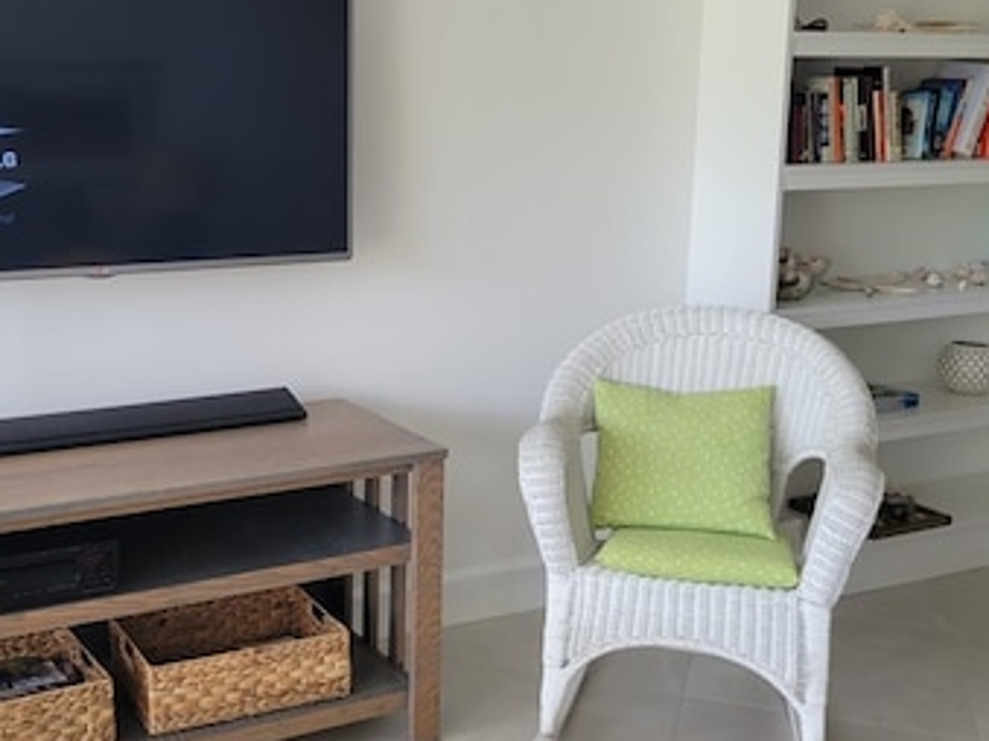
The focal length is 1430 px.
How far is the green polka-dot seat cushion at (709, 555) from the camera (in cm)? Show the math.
Opposite edges: (593, 555), (799, 568)
Physical size ≈ 38.7 cm
Size in pixels = √((799 - 593)² + (568 - 555)²) = 206 px
Depth = focal length · physical size / size in pixels = 1430 · 38.7 / 206 = 268.6 cm
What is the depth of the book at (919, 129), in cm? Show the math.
Opposite edges: (918, 88), (919, 160)
Physical size ≈ 18.2 cm
Size in pixels = √((919 - 918)² + (160 - 88)²) = 72 px
Depth = focal length · physical size / size in pixels = 1430 · 18.2 / 72 = 361.5 cm
